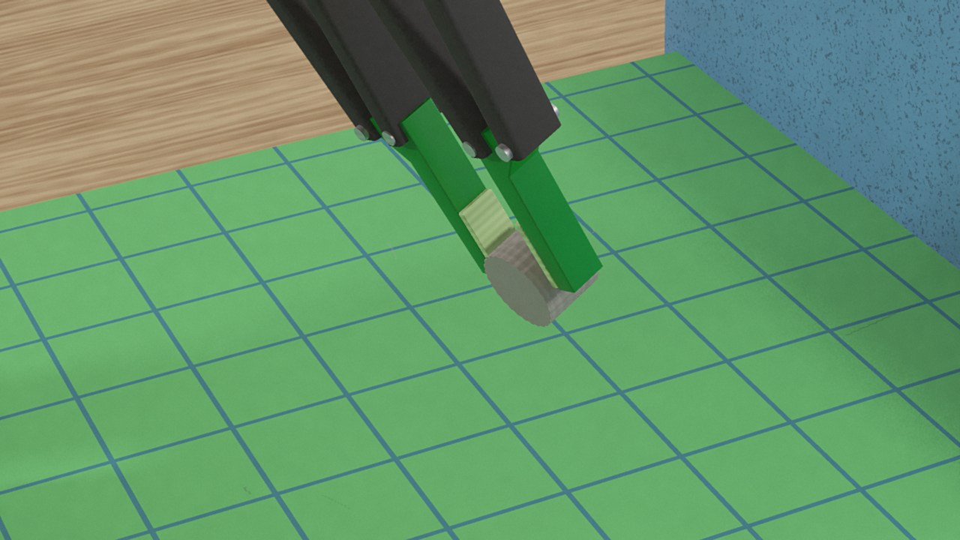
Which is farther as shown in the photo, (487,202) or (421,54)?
(487,202)

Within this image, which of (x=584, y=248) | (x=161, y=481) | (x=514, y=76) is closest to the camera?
(x=514, y=76)

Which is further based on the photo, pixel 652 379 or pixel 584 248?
pixel 652 379

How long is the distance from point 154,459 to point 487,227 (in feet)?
0.81

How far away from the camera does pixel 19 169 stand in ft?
8.94

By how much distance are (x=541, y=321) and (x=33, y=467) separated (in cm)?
27.5

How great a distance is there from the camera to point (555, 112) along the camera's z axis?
549mm

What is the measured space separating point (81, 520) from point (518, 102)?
30.3cm

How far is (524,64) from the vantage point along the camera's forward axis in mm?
539

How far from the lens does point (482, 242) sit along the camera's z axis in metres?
0.60

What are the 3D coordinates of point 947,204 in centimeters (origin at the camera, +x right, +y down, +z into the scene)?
(18.6, -2.6, 89.4)

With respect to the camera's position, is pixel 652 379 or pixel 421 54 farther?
pixel 652 379

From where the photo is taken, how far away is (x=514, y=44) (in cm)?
53.6

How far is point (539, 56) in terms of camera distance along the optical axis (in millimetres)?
2951

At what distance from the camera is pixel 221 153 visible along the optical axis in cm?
274.6

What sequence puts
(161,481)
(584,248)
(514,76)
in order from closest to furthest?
(514,76) → (584,248) → (161,481)

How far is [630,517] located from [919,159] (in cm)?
22.7

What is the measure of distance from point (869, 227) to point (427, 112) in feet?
1.25

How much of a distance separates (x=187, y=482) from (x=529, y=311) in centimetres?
23.3

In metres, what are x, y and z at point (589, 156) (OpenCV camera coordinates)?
(0.048, -0.050, 0.989)

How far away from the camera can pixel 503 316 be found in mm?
878

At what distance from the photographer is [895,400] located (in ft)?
2.69

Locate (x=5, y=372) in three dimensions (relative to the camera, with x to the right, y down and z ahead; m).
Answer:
(-0.180, 0.039, 0.855)
